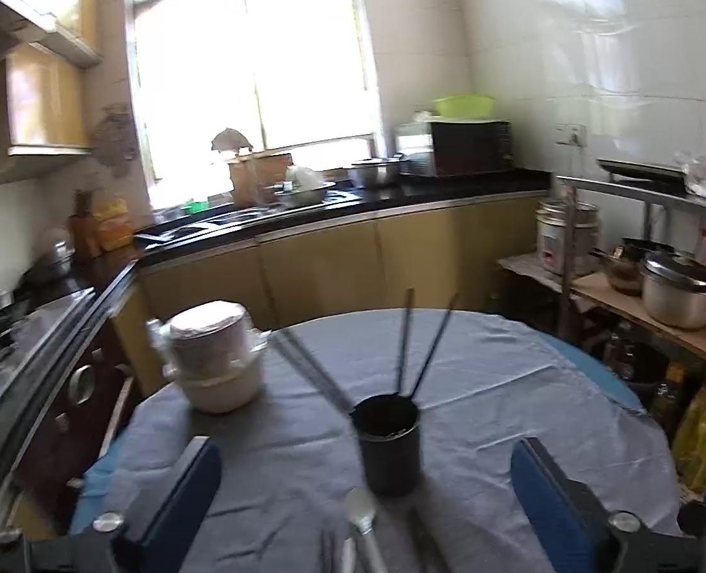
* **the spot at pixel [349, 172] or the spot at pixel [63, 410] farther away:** The spot at pixel [349, 172].
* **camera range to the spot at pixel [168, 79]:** 61 inches.
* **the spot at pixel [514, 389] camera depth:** 22 inches.
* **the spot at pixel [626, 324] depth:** 35 inches.
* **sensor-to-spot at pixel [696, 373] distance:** 28 inches.
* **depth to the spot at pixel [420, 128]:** 63 inches.
